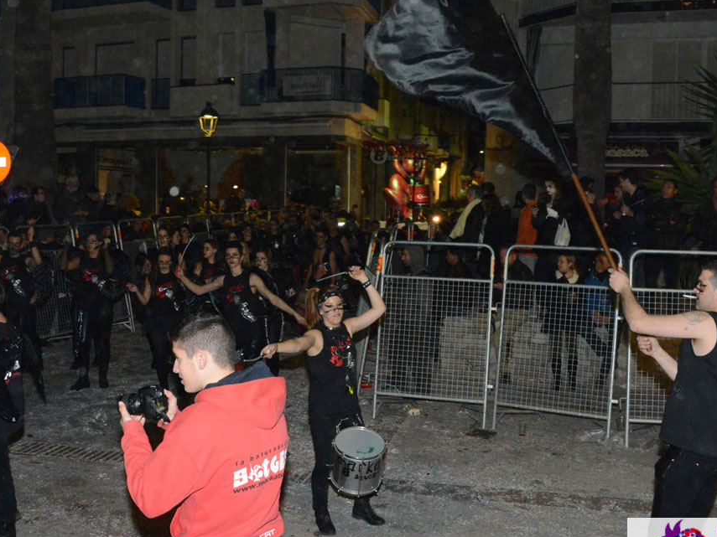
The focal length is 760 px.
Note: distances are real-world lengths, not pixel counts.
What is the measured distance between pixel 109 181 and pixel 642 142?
21082 mm

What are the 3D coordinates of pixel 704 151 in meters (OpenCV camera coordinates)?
(4.88, -1.66, 10.83)

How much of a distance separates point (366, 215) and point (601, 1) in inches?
675

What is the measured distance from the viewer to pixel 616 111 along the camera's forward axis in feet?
75.2

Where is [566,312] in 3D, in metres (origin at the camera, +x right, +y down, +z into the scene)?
(2.24, 0.47, 8.25)

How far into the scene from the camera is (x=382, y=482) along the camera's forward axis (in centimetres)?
651

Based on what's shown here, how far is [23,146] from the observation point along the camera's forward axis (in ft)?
54.1

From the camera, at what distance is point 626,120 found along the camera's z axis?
22.8 m

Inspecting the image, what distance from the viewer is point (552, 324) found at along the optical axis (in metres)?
8.31

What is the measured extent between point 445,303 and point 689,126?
54.3 ft

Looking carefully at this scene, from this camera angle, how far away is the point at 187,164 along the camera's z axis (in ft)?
101

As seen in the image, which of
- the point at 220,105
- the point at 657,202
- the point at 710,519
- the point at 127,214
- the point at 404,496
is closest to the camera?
the point at 710,519

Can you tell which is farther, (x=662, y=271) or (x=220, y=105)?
(x=220, y=105)

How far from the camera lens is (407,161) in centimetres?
2652

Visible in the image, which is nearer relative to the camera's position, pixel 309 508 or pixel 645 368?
pixel 309 508

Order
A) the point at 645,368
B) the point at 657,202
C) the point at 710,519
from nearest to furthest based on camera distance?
the point at 710,519 → the point at 645,368 → the point at 657,202

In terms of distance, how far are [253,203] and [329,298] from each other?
2027 centimetres

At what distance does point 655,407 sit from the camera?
763 cm

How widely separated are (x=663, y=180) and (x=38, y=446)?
28.8ft

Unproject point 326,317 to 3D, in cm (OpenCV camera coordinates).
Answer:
(-24, 36, 560)

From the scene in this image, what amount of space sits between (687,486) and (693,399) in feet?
1.55

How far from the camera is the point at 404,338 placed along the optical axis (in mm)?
8464

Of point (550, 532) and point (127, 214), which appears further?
point (127, 214)
